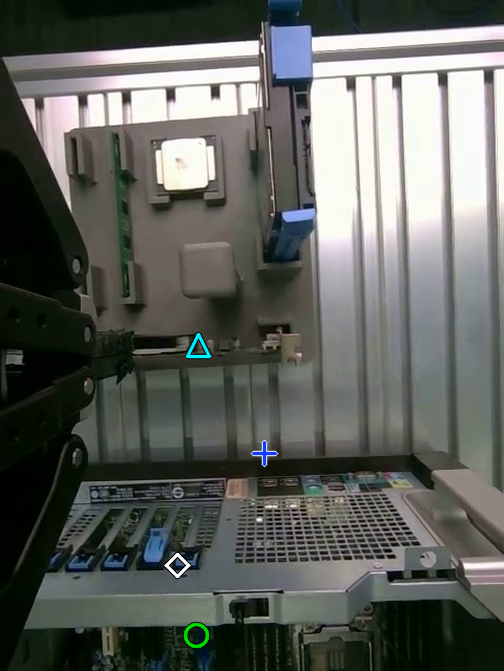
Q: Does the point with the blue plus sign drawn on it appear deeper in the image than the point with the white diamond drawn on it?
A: yes
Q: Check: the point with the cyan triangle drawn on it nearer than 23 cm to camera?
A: no
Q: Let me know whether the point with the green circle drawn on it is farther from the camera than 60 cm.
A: no
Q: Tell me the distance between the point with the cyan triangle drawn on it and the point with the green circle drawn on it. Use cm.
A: Somewhere around 27 cm.
